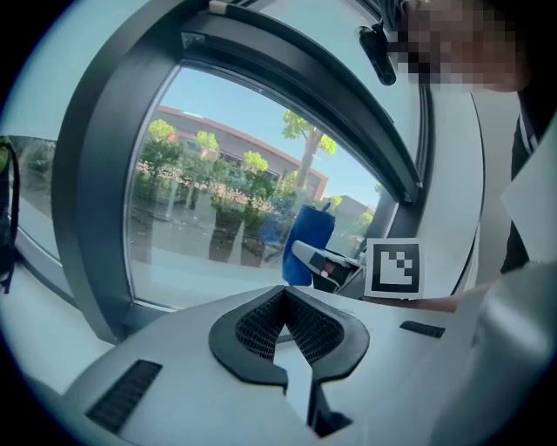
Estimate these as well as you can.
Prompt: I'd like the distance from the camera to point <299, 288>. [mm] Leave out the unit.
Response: 99

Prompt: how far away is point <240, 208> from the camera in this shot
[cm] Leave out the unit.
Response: 30.7

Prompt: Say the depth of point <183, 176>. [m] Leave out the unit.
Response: 0.228

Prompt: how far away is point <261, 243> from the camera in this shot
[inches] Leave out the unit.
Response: 14.3

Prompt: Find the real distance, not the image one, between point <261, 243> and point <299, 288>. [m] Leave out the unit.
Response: 0.275

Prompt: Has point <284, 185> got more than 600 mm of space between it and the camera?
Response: nope

